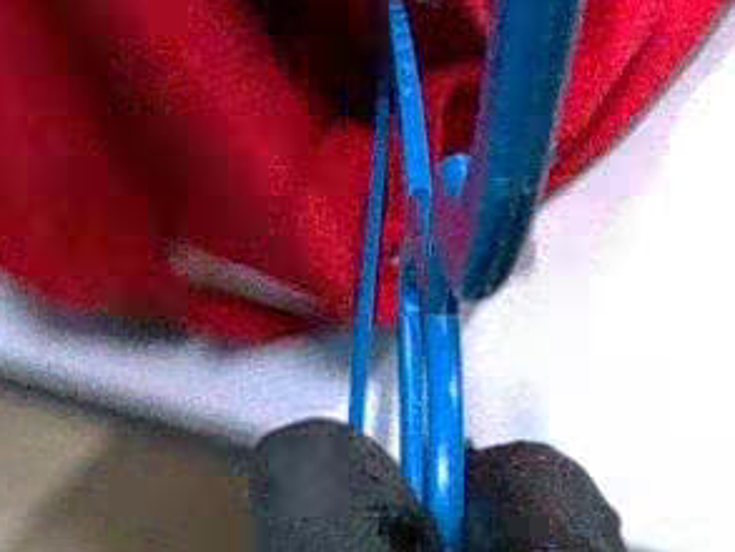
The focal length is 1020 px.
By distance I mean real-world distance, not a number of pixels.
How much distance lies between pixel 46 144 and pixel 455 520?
18.1 cm

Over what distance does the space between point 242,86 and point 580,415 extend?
0.335 feet

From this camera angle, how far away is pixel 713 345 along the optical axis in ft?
0.765

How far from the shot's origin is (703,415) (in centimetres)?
21.7

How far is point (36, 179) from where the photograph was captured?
242 millimetres

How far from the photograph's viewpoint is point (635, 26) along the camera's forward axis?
0.318 m

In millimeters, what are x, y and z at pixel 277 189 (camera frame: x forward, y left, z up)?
(225, 20, 18)

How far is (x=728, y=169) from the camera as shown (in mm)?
287

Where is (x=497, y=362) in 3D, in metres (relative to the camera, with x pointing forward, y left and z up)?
(0.239, -0.031, -0.021)

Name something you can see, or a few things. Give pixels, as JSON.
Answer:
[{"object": "hanger", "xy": [535, 18]}]

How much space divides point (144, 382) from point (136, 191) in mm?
48

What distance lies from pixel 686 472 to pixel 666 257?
0.073 metres

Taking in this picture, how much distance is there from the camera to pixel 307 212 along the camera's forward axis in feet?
0.755

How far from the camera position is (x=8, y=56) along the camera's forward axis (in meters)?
0.227

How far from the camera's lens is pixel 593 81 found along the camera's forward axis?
0.306 m
